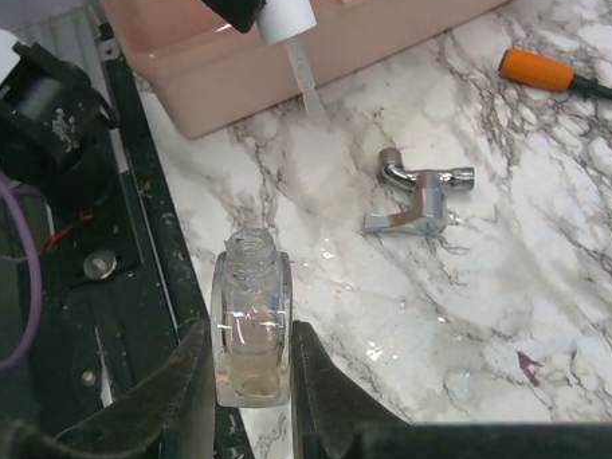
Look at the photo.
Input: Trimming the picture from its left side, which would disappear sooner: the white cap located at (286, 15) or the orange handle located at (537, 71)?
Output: the white cap
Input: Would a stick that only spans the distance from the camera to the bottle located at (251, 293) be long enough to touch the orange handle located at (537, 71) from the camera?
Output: no
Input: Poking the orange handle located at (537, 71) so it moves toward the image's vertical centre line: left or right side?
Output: right
